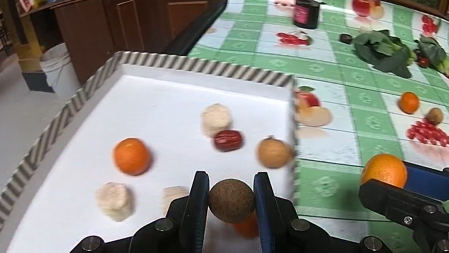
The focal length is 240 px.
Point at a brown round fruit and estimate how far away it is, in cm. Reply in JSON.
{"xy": [232, 200], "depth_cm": 10.7}
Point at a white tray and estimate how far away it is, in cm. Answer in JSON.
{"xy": [170, 85], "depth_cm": 28.7}
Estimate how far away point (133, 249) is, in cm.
6.3
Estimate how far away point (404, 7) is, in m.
0.447
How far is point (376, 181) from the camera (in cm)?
12.1
